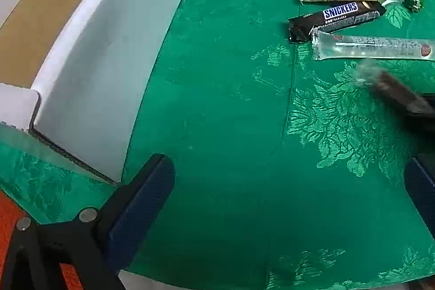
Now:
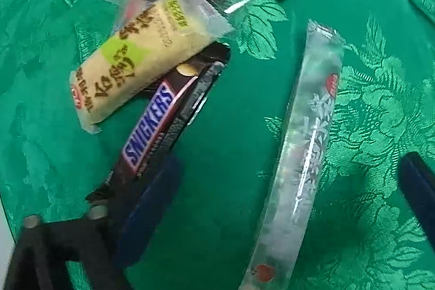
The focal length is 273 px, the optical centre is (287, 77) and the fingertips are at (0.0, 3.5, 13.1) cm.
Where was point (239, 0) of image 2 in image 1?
[393, 0]
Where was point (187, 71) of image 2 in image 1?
[366, 5]
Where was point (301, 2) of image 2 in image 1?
[419, 18]
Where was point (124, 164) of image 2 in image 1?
[322, 15]
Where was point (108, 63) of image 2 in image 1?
out of view
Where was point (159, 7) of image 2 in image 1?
out of view
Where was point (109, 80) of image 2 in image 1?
out of view
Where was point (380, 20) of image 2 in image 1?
out of view
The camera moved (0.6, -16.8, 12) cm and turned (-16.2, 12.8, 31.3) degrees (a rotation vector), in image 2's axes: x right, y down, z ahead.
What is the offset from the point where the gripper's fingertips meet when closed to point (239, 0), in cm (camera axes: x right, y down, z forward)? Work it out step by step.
Same point in image 1: (393, 0)
Lens distortion: too large to triangulate
Depth by eye ≈ 15.9 cm
Right of the camera ≈ -2.9 cm
Down from the camera ≈ -4.7 cm
Offset = (right, down, depth) - fingertips = (-2.9, -4.7, 15.9) - (0.0, 3.5, 13.1) = (-2.9, -8.2, 2.8) cm
Between the fingers? no
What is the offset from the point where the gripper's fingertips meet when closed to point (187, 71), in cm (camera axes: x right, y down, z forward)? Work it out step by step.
Same point in image 1: (366, 5)
Lens distortion: too large to triangulate
Depth by eye ≈ 13.4 cm
Right of the camera ≈ -5.2 cm
Down from the camera ≈ -0.3 cm
Offset = (right, down, depth) - fingertips = (-5.2, -0.3, 13.4) - (0.0, 3.5, 13.1) = (-5.2, -3.8, 0.3) cm
Between the fingers? no
